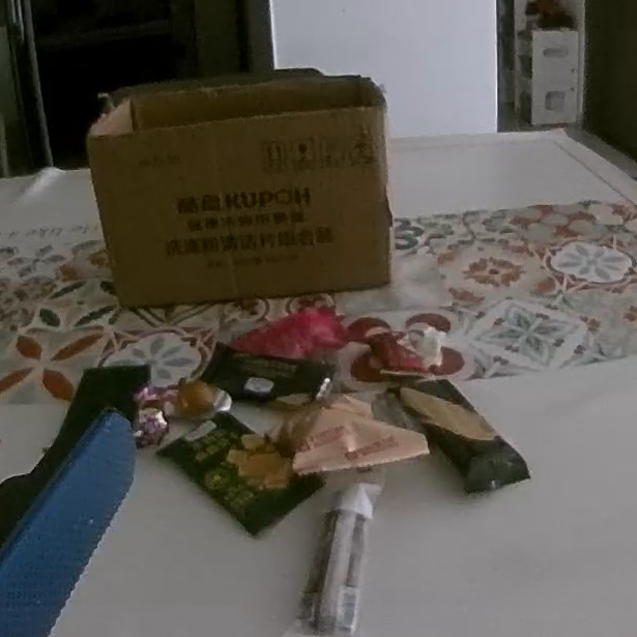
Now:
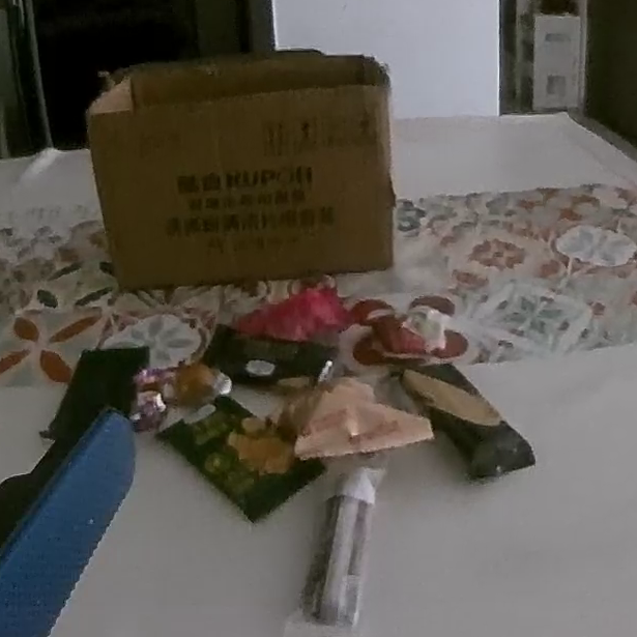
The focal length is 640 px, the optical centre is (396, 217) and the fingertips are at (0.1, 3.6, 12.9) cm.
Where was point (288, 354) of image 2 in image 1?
[287, 372]
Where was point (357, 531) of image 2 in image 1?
[355, 544]
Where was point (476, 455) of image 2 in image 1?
[471, 469]
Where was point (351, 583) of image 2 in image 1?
[349, 594]
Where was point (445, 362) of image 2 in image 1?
[442, 378]
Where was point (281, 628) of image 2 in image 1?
out of view
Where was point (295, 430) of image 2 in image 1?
[294, 446]
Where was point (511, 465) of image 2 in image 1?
[505, 479]
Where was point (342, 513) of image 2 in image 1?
[339, 527]
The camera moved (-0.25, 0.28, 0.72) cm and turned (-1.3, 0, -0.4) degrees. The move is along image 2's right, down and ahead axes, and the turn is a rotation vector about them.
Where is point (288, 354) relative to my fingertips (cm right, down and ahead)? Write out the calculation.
Same point in image 1: (287, 372)
Lens distortion: small
With the camera's turn undone = (287, 372) rotated by (1.3, 0, 0.4) degrees = (287, 356)
Parallax in y = 356 - 354 = 2 px, too small to triangulate
Depth by eye ~ 38.4 cm
Right of the camera ~ -6.7 cm
Down from the camera ~ 8.5 cm
Offset = (right, down, depth) - fingertips = (-6.7, 8.5, 38.4) - (0.1, 3.6, 12.9) = (-6.8, 4.9, 25.5) cm
Is that point where the fingertips would close? no
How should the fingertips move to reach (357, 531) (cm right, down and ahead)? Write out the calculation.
Same point in image 1: (355, 544)
Lens distortion: too large to triangulate
Depth by eye ~ 26.4 cm
Right of the camera ~ -1.7 cm
Down from the camera ~ 14.2 cm
Offset = (right, down, depth) - fingertips = (-1.7, 14.2, 26.4) - (0.1, 3.6, 12.9) = (-1.8, 10.6, 13.5) cm
Is that point where the fingertips would close? no
